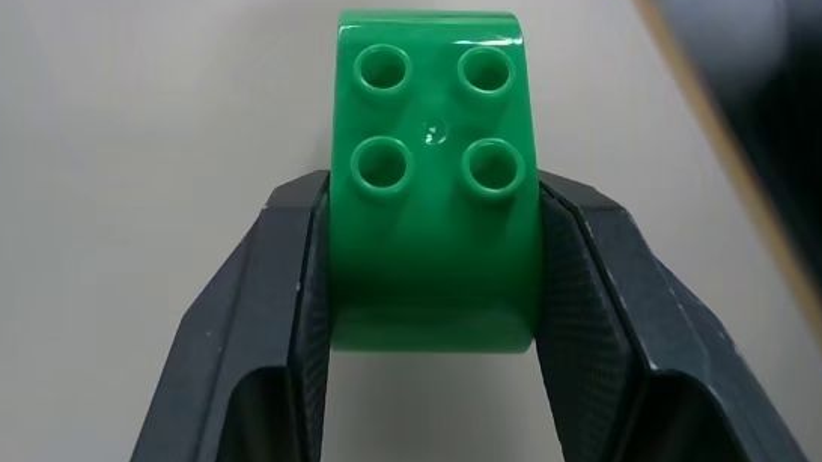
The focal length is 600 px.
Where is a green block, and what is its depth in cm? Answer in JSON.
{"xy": [434, 196], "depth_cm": 8.0}
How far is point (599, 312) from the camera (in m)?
0.063
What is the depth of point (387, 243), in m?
0.078
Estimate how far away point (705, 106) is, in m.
0.145
